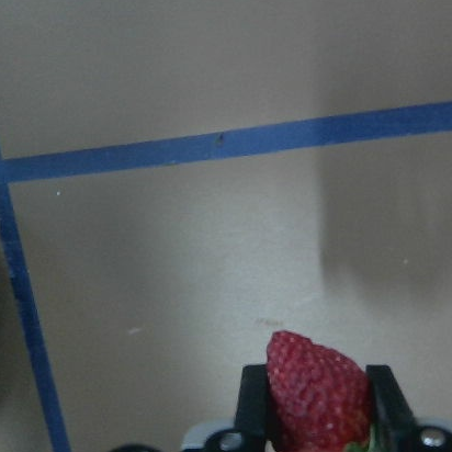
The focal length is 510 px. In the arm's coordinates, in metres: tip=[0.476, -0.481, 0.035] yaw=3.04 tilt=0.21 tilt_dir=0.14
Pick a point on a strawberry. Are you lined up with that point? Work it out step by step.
Strawberry: at (318, 387)
Going straight down, the gripper lands at: (316, 397)
Offset right in the image: about 0.003 m
Offset up in the image: about 0.015 m
Image right, in the arm's axes = (cos(yaw), sin(yaw)) = (cos(3.04), sin(3.04)) = (-0.995, 0.101)
Image up, in the arm's axes = (-sin(yaw), cos(yaw)) = (-0.101, -0.995)
Move = offset right * image right + offset up * image up = 0.003 * (-0.995, 0.101) + 0.015 * (-0.101, -0.995) = (-0.005, -0.015) m
Target = tip + move = (0.476, -0.481) + (-0.005, -0.015) = (0.471, -0.496) m
Length of the move = sqrt((-0.005)^2 + (-0.015)^2) = 0.016 m
Lined up (within 0.02 m)? 0.016 < 0.02, so yes
